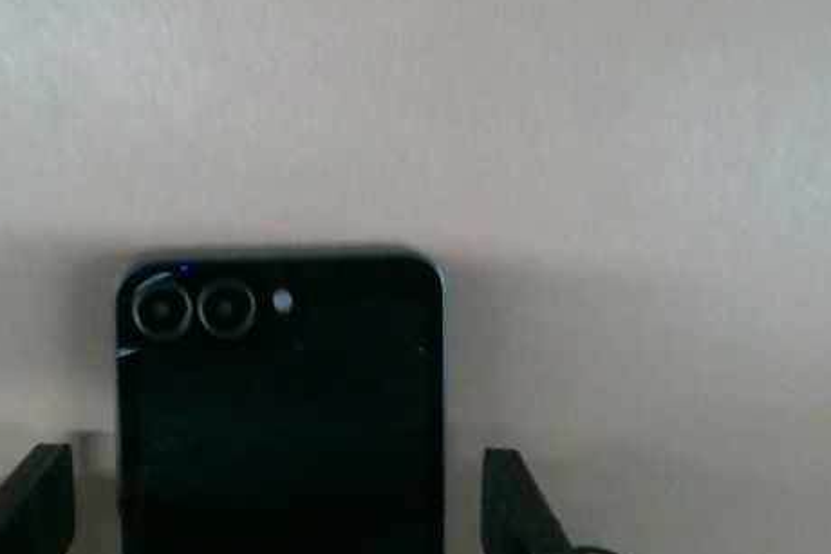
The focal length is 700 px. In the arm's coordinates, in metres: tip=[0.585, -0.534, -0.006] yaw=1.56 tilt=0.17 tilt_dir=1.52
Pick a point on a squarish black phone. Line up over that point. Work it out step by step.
Squarish black phone: at (280, 446)
Spot straight below the gripper: (279, 463)
Offset right in the picture ≈ -0.001 m
Offset up in the picture ≈ 0.011 m
Picture right, in the arm's axes = (cos(yaw), sin(yaw)) = (cos(1.56), sin(1.56)) = (0.011, 1.000)
Picture up, in the arm's axes = (-sin(yaw), cos(yaw)) = (-1.000, 0.011)
Move = offset right × picture right + offset up × picture up = -0.001 × (0.011, 1.000) + 0.011 × (-1.000, 0.011) = (-0.011, -0.001) m
Target = tip + move = (0.585, -0.534) + (-0.011, -0.001) = (0.574, -0.535) m
Length of the move = √((-0.011)² + (-0.001)²) = 0.011 m
Lined up before moving (within 0.02 m)? 0.011 < 0.02, so yes
